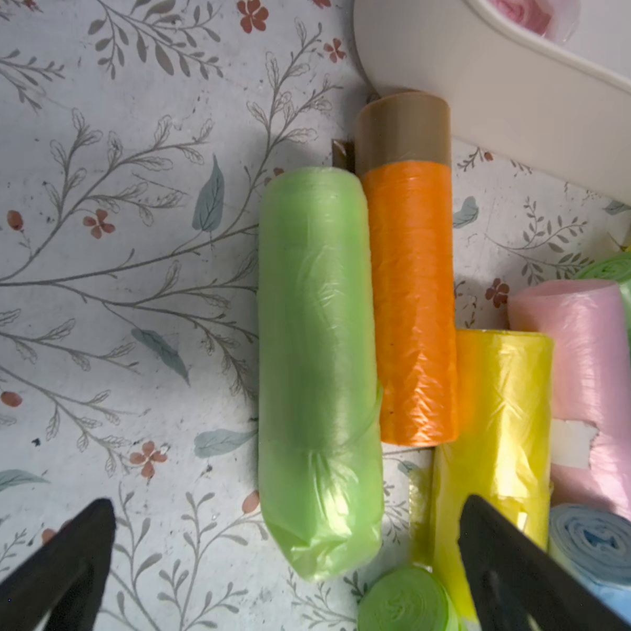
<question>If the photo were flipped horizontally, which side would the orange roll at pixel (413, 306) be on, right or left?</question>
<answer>left</answer>
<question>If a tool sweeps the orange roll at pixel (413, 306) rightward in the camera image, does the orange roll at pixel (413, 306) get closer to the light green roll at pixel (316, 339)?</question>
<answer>no</answer>
